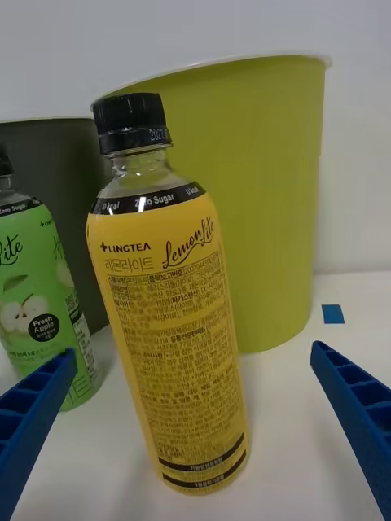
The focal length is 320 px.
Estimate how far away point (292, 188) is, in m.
0.244
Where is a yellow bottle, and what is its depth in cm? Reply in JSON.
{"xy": [167, 309], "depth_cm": 13.4}
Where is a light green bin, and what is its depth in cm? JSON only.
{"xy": [261, 196], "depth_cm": 23.5}
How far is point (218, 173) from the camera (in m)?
0.223
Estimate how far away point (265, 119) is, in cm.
21.2
